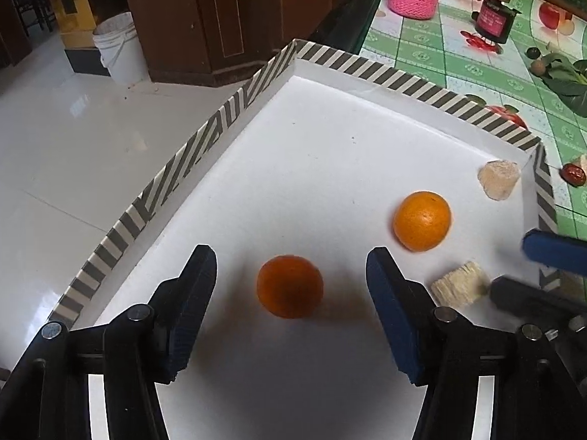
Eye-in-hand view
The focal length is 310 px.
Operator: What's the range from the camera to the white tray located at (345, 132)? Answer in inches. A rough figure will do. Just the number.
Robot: 9
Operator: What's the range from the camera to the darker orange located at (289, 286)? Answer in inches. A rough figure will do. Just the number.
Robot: 5
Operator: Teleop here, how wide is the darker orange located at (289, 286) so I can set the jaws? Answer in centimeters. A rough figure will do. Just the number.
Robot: 3
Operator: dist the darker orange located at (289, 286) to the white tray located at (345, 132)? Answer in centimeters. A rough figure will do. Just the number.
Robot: 13
